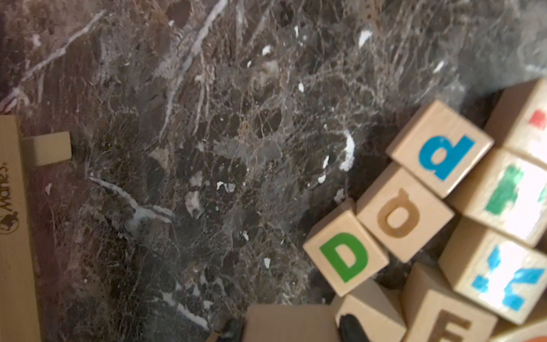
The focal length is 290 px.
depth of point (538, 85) It's roughly 0.109 metres from the lens.
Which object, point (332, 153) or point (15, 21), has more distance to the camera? Point (15, 21) is further away.
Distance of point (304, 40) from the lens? I'd say 0.161 metres.
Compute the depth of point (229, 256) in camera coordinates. It's roughly 0.189 metres from the lens.
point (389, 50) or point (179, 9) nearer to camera That's point (389, 50).
